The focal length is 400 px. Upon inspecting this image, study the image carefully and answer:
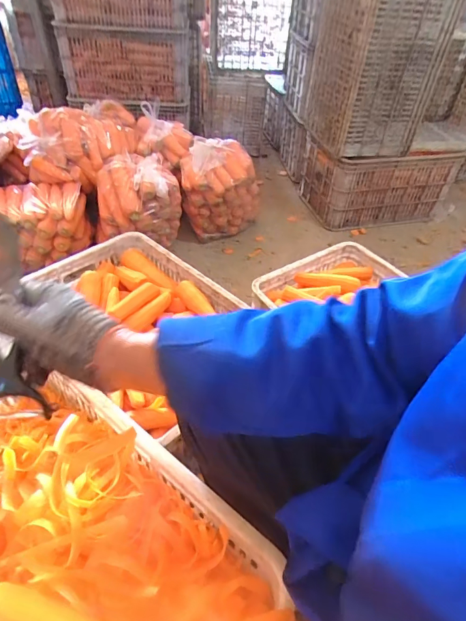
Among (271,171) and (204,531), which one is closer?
(204,531)

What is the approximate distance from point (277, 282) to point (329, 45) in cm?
94.9

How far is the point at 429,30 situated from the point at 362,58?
197 millimetres

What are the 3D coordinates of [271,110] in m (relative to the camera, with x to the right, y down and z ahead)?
(0.248, -1.291, 2.589)

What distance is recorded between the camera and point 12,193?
1264 mm

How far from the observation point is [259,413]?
35.0cm

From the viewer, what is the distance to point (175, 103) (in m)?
2.064

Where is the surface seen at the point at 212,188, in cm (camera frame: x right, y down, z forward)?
(-6.8, -39.9, 131.4)

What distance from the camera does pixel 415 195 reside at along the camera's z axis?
1.552 meters

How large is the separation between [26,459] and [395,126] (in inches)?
56.07

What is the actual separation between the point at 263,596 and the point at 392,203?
1429 millimetres

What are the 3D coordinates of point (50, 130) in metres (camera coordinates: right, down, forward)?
(-0.604, -0.595, 1.323)

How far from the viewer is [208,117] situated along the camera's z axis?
2.174 m

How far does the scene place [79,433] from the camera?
630 mm

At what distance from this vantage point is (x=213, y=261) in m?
1.378

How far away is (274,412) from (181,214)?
1.159 meters

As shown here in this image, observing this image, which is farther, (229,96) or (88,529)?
(229,96)

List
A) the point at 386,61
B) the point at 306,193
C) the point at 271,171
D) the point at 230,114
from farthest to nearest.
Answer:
the point at 230,114
the point at 271,171
the point at 306,193
the point at 386,61

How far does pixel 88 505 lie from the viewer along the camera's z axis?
522mm

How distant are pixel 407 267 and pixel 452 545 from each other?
145.5 cm

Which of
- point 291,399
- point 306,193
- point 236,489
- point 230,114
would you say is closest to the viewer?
point 291,399

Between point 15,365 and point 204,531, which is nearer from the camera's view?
point 15,365

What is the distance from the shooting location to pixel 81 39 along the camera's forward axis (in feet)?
5.966
